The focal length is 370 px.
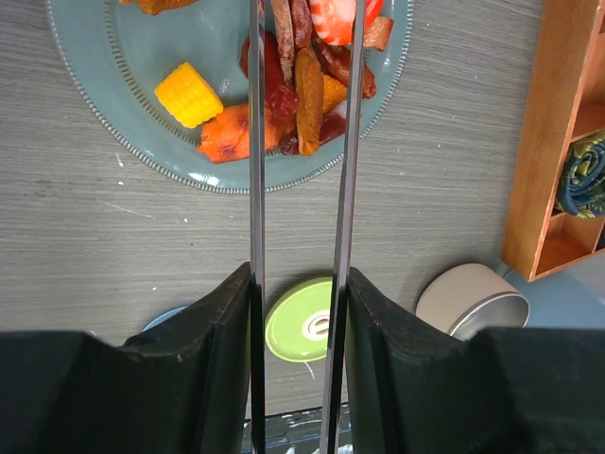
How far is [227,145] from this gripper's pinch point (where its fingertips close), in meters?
0.131

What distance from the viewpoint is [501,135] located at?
14.08 inches

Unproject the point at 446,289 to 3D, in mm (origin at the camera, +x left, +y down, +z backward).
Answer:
(-161, 69, -415)

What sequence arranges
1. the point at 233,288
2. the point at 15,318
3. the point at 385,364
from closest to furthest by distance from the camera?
the point at 385,364 → the point at 233,288 → the point at 15,318

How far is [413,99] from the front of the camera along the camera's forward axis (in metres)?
0.307

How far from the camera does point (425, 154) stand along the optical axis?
1.118 feet

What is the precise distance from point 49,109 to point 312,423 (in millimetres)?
484

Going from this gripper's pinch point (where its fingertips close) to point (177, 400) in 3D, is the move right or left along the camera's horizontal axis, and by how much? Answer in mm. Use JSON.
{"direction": "left", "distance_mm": 17}

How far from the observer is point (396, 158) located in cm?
33.2

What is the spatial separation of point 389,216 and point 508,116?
0.145 meters

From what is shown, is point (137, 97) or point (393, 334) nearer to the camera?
point (393, 334)

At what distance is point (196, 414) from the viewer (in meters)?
0.065

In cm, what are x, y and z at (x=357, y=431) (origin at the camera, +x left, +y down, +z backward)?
(-1.5, 5.6, -10.2)

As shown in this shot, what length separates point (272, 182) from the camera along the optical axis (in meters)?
0.283

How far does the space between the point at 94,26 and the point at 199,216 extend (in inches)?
5.70

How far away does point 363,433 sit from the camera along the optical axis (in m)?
0.094

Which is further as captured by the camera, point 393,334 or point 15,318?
point 15,318

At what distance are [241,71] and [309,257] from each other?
18.2 cm

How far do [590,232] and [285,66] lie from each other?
0.412 m

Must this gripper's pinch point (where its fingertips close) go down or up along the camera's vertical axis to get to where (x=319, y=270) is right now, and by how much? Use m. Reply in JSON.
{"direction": "down", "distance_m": 0.026}

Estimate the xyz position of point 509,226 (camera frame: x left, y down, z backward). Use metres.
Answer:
(-0.238, -0.002, -0.423)

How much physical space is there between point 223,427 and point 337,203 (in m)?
0.267

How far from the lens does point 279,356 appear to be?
1.302 feet

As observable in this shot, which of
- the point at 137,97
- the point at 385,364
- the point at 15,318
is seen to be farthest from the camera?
the point at 15,318

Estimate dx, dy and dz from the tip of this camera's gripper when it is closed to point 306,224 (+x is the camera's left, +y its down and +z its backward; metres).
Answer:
(-0.006, -0.021, -0.190)

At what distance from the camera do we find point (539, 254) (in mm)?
400

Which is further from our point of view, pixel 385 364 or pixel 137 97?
pixel 137 97
